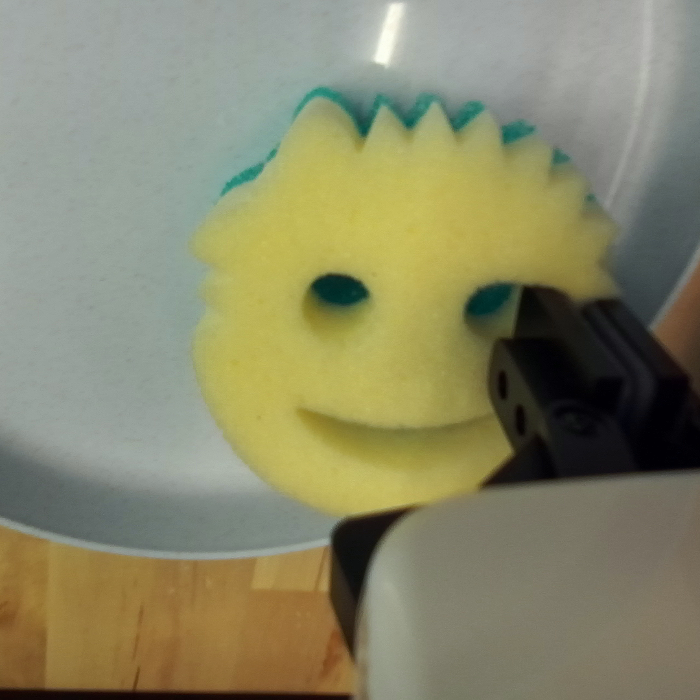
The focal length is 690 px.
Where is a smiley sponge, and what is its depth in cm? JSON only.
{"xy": [376, 239], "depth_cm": 14.3}
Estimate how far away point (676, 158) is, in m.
0.178
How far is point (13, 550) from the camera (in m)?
0.230
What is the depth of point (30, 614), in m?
0.244
